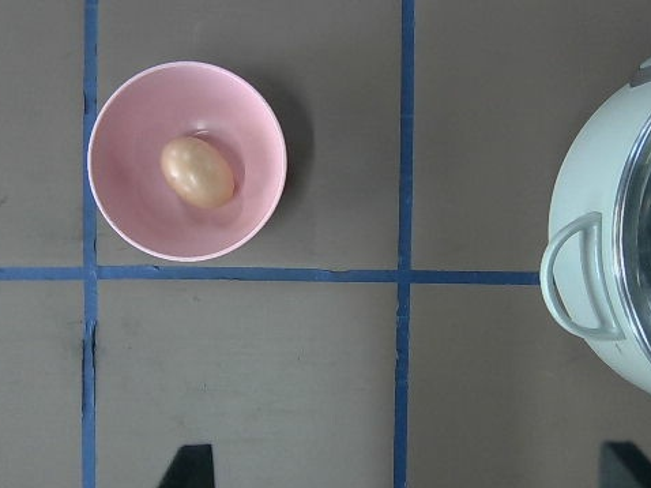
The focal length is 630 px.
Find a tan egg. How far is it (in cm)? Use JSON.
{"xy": [196, 171], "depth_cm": 45.8}
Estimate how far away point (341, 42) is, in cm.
47.5
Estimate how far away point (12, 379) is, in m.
0.486
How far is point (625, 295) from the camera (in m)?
0.350
